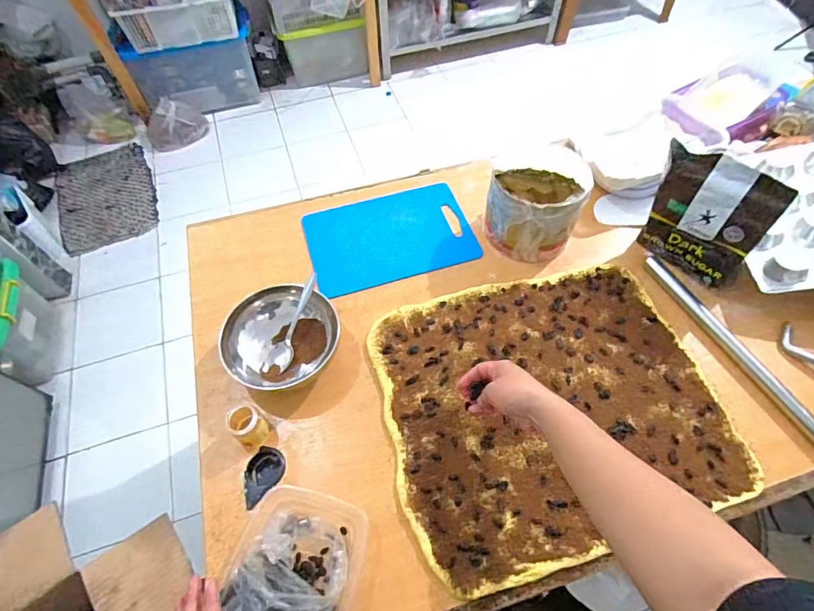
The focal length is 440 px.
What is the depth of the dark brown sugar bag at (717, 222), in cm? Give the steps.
Edges: (670, 143), (792, 204)
Physical size parallel to the image plane ≈ 20.9 cm
Apparent size = √((792 - 670)² + (204 - 143)²) = 136 px
Depth = focal length × physical size / apparent size = 440 × 20.9 / 136 = 67.6 cm
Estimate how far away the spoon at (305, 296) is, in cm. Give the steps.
Edges: (316, 275), (272, 363)
Physical size parallel to the image plane ≈ 14.9 cm
Apparent size = √((316 - 272)² + (363 - 275)²) = 98 px
Depth = focal length × physical size / apparent size = 440 × 14.9 / 98 = 66.9 cm
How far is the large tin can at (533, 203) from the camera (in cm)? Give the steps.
Edges: (540, 146), (540, 262)
Physical size parallel to the image plane ≈ 19.5 cm
Apparent size = 262 - 146 = 116 px
Depth = focal length × physical size / apparent size = 440 × 19.5 / 116 = 74.0 cm
